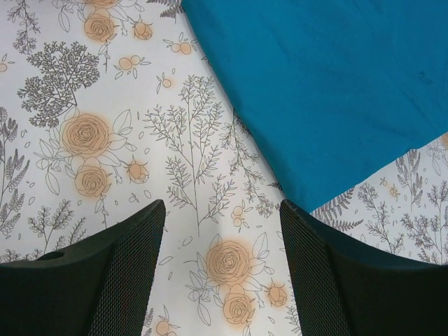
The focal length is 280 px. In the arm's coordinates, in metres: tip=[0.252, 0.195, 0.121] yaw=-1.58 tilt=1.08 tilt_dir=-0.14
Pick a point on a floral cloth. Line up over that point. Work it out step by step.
Floral cloth: at (119, 120)
Spot straight below the gripper: (195, 213)
Gap right in the image ≈ -0.072 m
Gap up in the image ≈ 0.081 m
Image right, in the arm's axes = (cos(yaw), sin(yaw)) = (cos(-1.58), sin(-1.58)) = (-0.009, -1.000)
Image up, in the arm's axes = (-sin(yaw), cos(yaw)) = (1.000, -0.009)
Move = gap right * image right + gap up * image up = -0.072 * (-0.009, -1.000) + 0.081 * (1.000, -0.009) = (0.082, 0.071) m
Target = tip + move = (0.252, 0.195) + (0.082, 0.071) = (0.334, 0.266) m
Length of the move = sqrt(0.082^2 + 0.071^2) = 0.108 m
Lined up already (within 0.02 m)? 0.108 >= 0.02, so no
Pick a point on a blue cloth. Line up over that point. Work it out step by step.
Blue cloth: at (334, 83)
Spot straight below the gripper: (195, 213)
Gap right in the image ≈ 0.139 m
Gap up in the image ≈ 0.134 m
Image right, in the arm's axes = (cos(yaw), sin(yaw)) = (cos(-1.58), sin(-1.58)) = (-0.009, -1.000)
Image up, in the arm's axes = (-sin(yaw), cos(yaw)) = (1.000, -0.009)
Move = gap right * image right + gap up * image up = 0.139 * (-0.009, -1.000) + 0.134 * (1.000, -0.009) = (0.133, -0.140) m
Target = tip + move = (0.252, 0.195) + (0.133, -0.140) = (0.385, 0.055) m
Length of the move = sqrt(0.133^2 + (-0.140)^2) = 0.193 m
Lined up already (within 0.02 m)? 0.193 >= 0.02, so no
